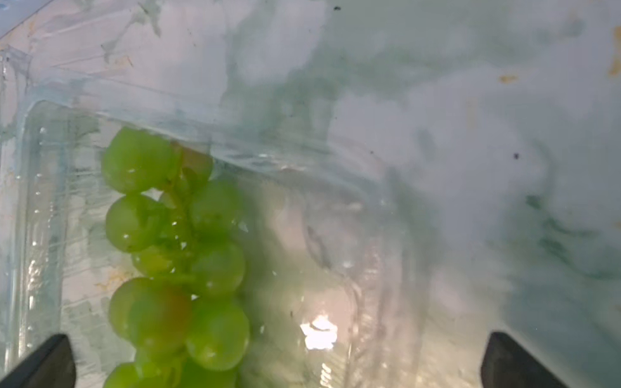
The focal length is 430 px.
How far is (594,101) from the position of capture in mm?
101

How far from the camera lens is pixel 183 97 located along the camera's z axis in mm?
164

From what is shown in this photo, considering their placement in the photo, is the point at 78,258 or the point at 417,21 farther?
the point at 78,258

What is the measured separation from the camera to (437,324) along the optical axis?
0.127 meters

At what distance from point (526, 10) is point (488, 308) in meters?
0.070

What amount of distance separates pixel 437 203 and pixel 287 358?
0.073 metres

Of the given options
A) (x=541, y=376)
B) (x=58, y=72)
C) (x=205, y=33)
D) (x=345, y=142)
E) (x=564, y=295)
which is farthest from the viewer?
(x=58, y=72)

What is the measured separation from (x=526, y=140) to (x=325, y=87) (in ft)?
0.184

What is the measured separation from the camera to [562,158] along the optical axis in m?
0.106

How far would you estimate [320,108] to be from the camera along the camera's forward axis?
0.134 m

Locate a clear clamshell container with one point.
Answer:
[359, 269]

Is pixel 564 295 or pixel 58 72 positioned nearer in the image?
pixel 564 295

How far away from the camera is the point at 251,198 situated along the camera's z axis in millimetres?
153

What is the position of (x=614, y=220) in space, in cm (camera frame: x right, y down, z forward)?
(6.6, 0.4, 10.4)

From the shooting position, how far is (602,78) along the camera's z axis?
0.326ft

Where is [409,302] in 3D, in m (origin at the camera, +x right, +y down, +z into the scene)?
(0.027, 0.027, 0.130)

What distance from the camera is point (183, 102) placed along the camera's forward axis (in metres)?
0.164

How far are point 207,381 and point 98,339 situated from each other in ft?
0.348
